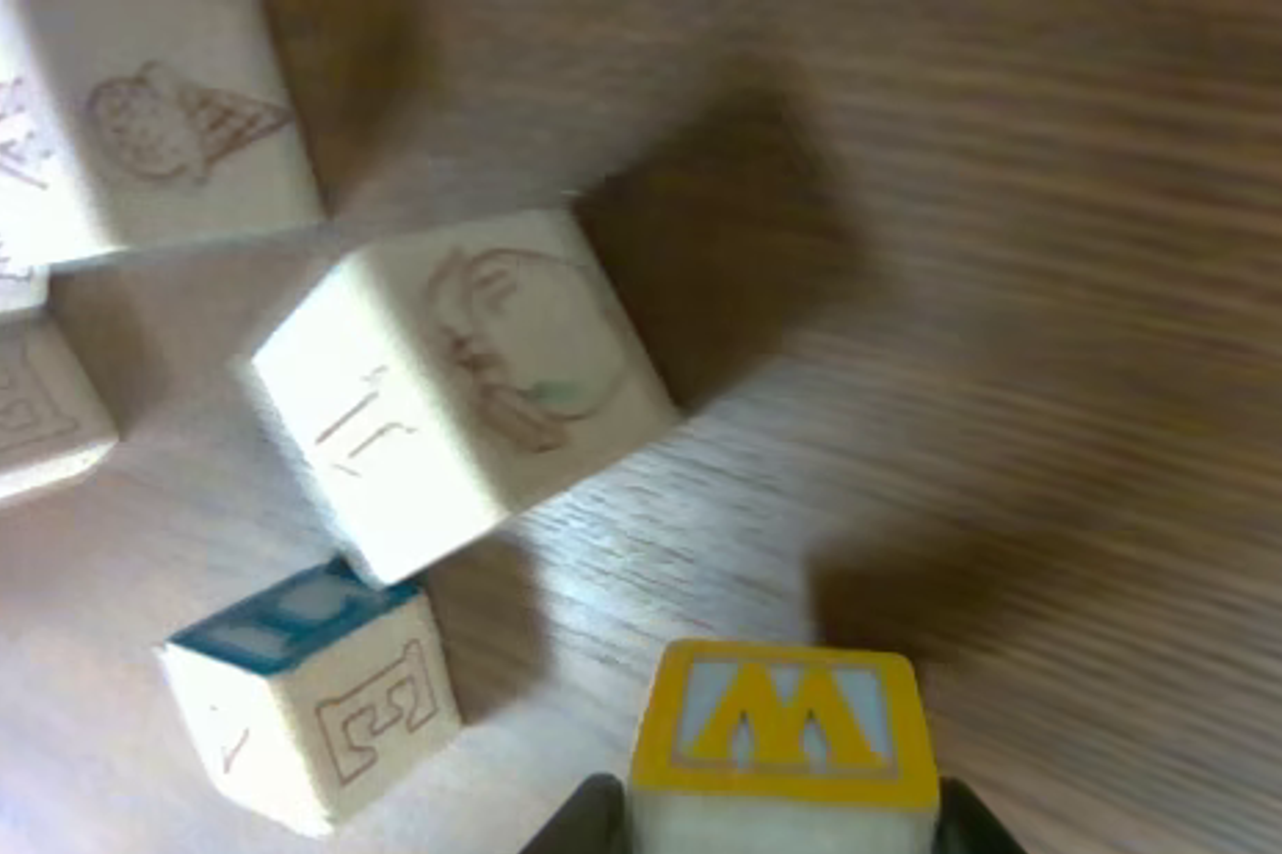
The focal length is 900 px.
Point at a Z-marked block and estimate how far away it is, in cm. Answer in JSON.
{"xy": [305, 675], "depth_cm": 13.5}
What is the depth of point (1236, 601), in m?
0.087
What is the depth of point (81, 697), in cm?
26.6
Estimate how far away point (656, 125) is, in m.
0.099
